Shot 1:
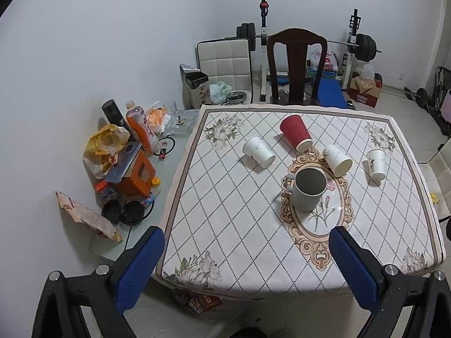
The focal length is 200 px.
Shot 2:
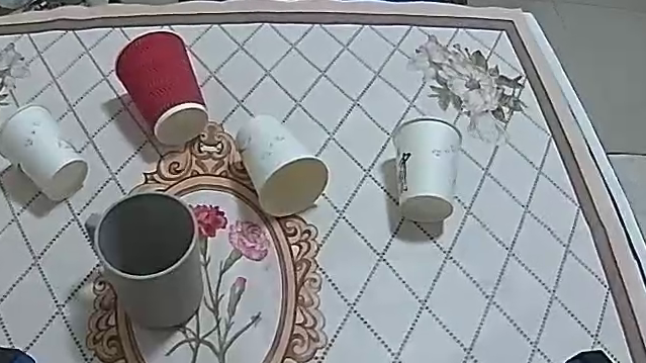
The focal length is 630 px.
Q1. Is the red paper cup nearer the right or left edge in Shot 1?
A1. right

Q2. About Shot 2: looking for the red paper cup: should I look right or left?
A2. left

